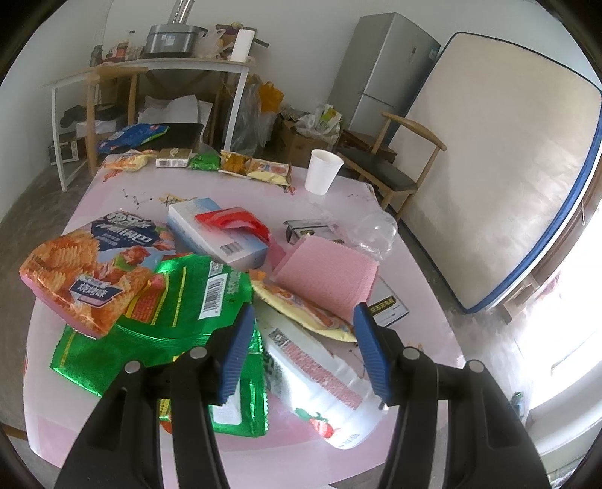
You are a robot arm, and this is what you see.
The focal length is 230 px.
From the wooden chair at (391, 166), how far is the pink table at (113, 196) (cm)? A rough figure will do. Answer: about 127 cm
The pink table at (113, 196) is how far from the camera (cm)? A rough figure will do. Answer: about 29 cm
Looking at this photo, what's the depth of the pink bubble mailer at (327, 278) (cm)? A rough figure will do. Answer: about 24 cm
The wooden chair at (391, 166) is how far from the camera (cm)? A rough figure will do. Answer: about 117 cm
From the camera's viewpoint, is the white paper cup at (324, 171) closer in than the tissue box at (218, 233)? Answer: no
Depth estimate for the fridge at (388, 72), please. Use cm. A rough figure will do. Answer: about 131 cm
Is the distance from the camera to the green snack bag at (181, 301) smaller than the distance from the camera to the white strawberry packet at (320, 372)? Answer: no
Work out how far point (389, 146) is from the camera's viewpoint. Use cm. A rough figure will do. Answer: about 168 cm
